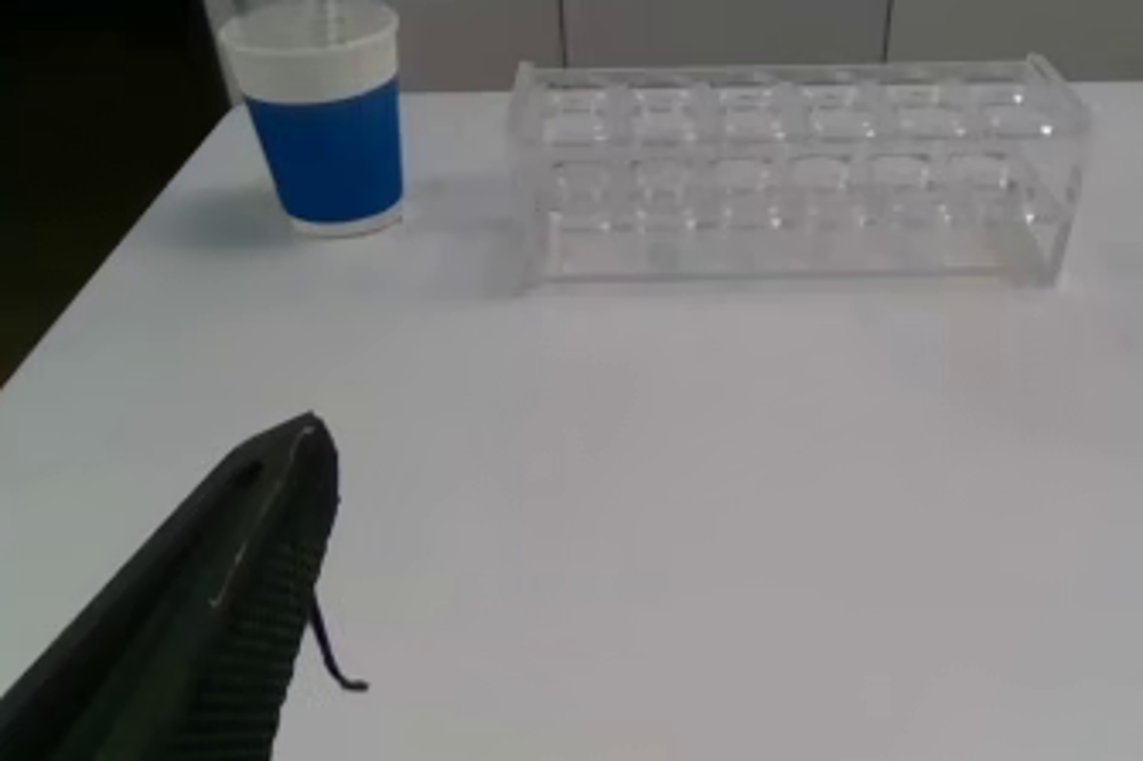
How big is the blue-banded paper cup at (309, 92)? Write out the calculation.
Physical size ~ 10.2 cm
Endpoints: (307, 1), (314, 233)
Size in pixels = sqrt((314 - 307)**2 + (233 - 1)**2) = 232 px
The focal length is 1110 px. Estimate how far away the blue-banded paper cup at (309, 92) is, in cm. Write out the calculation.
Distance from the camera = focal length * physical size / size in pixels = 1110 * 10.2 / 232 = 48.8 cm
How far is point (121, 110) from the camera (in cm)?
263.0
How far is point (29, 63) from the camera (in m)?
2.880
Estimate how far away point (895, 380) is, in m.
0.430
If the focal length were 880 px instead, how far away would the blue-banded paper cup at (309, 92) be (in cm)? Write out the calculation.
Distance from the camera = focal length * physical size / size in pixels = 880 * 10.2 / 232 = 38.7 cm
